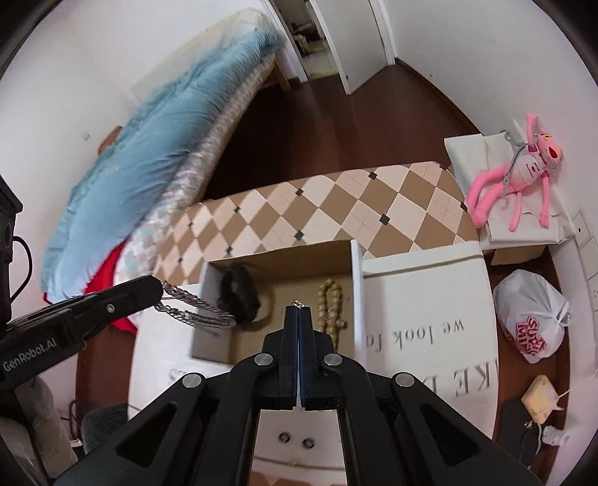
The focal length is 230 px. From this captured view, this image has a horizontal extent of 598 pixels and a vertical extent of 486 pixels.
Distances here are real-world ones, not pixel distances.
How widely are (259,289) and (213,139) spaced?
62.4 cm

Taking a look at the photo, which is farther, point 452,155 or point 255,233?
point 452,155

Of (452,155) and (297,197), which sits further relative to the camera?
(452,155)

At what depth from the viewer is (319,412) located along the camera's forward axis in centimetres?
20.6

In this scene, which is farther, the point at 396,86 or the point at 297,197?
the point at 396,86

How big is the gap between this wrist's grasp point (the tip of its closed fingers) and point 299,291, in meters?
0.15

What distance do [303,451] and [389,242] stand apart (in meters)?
0.27

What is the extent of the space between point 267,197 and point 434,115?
4.089ft

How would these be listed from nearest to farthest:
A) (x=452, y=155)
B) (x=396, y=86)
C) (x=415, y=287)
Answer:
(x=415, y=287)
(x=452, y=155)
(x=396, y=86)

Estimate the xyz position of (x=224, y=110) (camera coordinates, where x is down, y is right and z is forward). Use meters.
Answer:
(-0.584, -0.293, 0.770)

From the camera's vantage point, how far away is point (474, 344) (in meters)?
0.18

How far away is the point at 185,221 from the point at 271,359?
45.6 centimetres

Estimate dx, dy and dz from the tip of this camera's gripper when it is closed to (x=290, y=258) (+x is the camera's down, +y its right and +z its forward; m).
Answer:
(-0.032, -0.008, 0.119)

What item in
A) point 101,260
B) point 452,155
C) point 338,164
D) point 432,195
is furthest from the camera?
point 338,164

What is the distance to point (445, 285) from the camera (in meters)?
0.22

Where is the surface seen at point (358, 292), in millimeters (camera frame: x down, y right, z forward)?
(32, 51, 185)

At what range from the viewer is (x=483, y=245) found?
1.462 feet

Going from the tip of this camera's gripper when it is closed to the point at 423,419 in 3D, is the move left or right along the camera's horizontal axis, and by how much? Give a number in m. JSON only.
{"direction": "right", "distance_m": 0.035}

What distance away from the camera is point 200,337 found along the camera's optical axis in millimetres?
233

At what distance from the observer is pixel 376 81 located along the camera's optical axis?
1.35 m

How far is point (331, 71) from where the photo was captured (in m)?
1.72

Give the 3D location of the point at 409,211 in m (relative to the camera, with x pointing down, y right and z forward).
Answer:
(-0.057, 0.150, 0.280)

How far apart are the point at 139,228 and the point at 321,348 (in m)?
0.57

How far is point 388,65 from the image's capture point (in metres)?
1.47

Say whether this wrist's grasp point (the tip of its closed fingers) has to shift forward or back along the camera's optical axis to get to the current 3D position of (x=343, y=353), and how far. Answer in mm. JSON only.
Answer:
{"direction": "forward", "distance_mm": 99}

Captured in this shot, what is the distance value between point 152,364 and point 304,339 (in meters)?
0.37

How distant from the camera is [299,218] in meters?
0.34
